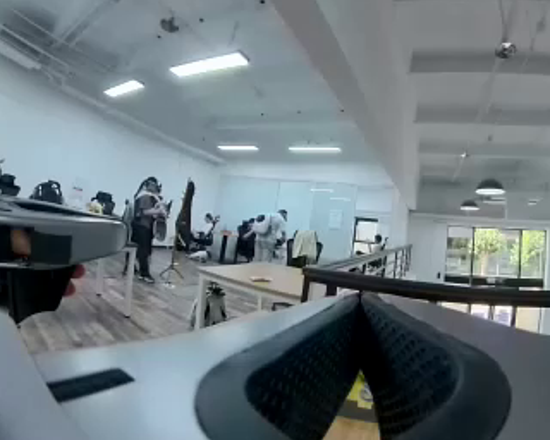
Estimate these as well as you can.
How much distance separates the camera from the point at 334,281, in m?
1.329 m.
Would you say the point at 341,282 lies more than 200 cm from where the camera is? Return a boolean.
False
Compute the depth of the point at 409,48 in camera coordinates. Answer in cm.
268.5 cm.
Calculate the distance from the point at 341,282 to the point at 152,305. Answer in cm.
289.3 cm.
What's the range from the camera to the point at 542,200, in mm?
4116 mm.
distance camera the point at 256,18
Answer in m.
2.882 m.
